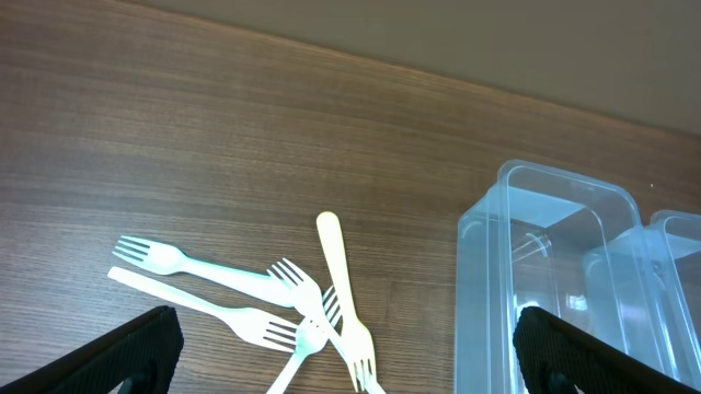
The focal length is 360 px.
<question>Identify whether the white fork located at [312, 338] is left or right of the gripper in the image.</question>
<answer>left</answer>
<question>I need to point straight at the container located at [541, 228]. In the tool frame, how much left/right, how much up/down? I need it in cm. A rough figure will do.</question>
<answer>right by 21 centimeters; down by 13 centimeters</answer>
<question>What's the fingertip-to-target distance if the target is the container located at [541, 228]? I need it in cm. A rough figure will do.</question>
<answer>36 centimeters</answer>
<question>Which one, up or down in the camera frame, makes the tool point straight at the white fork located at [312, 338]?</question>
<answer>down</answer>
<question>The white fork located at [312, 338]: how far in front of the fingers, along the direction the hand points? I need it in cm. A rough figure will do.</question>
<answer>15 centimeters</answer>
